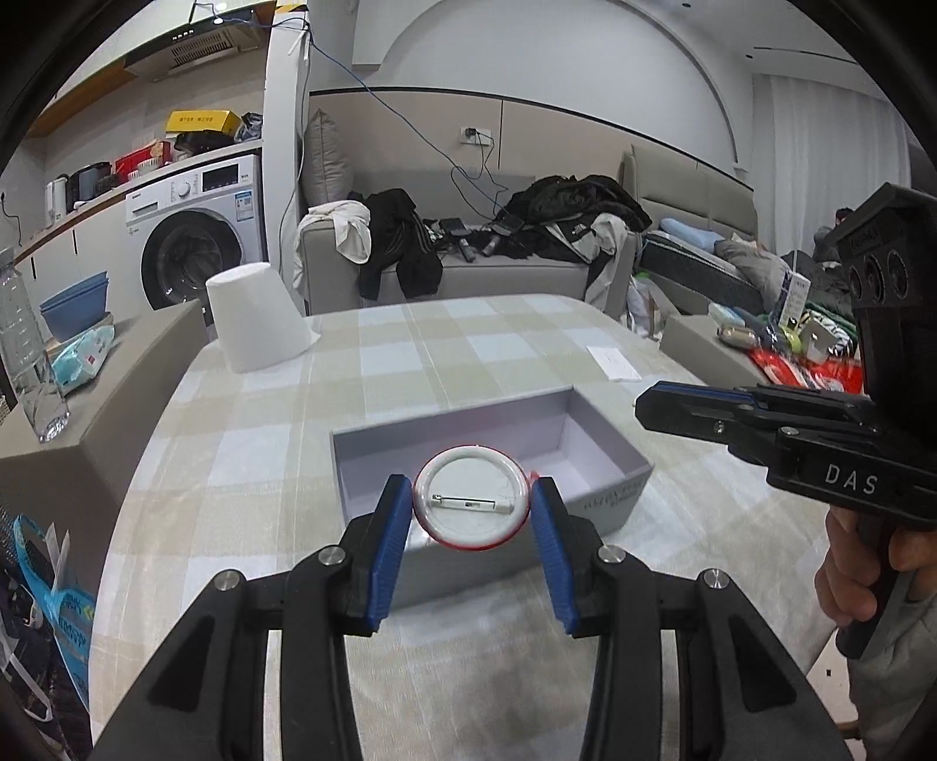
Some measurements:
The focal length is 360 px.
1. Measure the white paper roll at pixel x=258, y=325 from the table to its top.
11.8 centimeters
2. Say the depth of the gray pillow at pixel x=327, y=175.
113.4 centimeters
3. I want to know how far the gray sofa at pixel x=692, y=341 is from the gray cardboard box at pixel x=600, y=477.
34.3 centimeters
